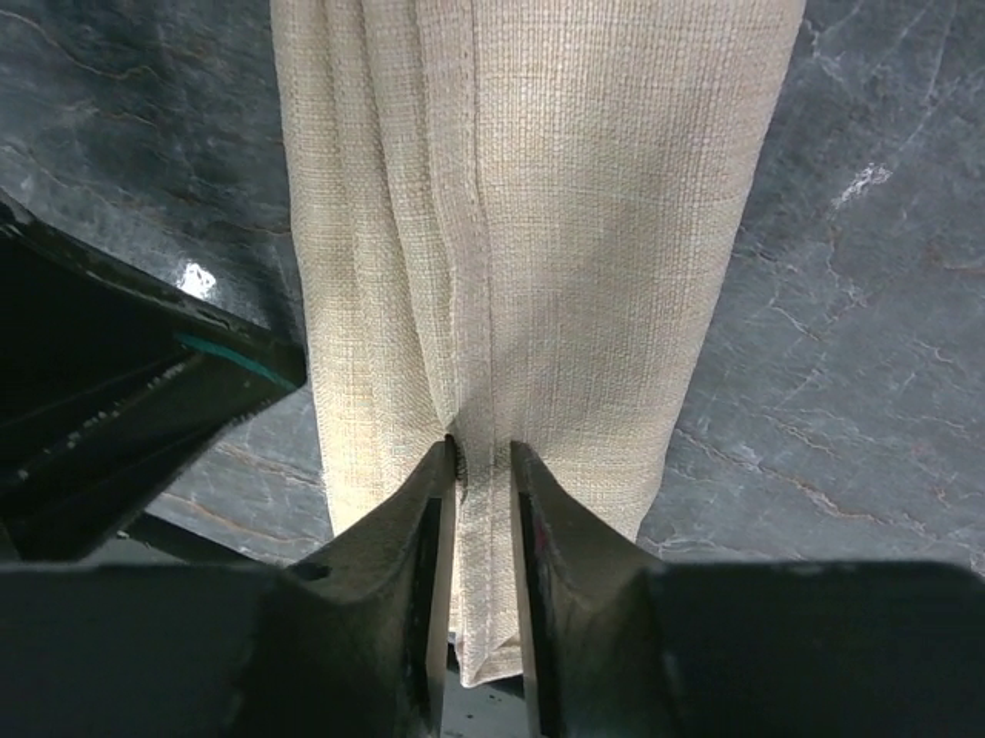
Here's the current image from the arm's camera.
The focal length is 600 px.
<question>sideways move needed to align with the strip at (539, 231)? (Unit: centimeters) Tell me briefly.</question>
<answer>About 1.2 centimeters to the right.</answer>
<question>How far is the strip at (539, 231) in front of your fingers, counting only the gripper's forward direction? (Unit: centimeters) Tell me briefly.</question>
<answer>About 2.1 centimeters.</answer>
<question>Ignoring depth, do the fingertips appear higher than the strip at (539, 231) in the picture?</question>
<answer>No.</answer>
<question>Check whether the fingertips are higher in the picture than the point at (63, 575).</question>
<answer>Yes.</answer>
